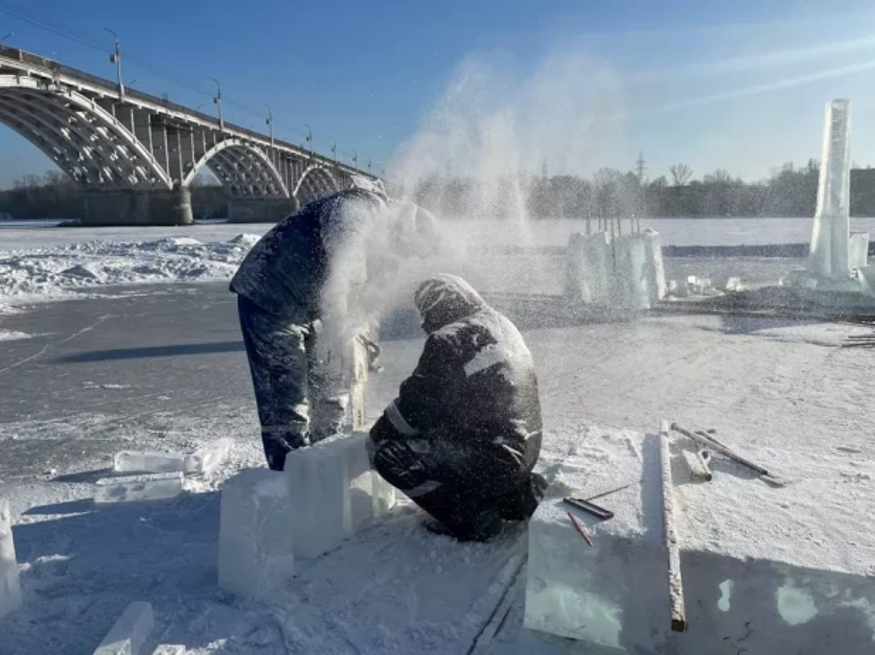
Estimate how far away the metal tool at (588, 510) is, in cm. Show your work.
Opposite edges: (565, 497), (612, 518)
Actual size parallel to the image plane: about 20.8 cm
Size in the image = sqrt((612 - 565)^2 + (518 - 497)^2) = 51 px
Focal length: about 670 px
Distance = focal length * actual size / size in the image = 670 * 20.8 / 51 = 273.3 cm
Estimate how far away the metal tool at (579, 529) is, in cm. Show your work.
Opposite edges: (568, 511), (592, 545)
Actual size parallel to the image plane: about 16.2 cm
Size in the image = sqrt((592 - 568)^2 + (545 - 511)^2) = 42 px
Distance = focal length * actual size / size in the image = 670 * 16.2 / 42 = 258.4 cm
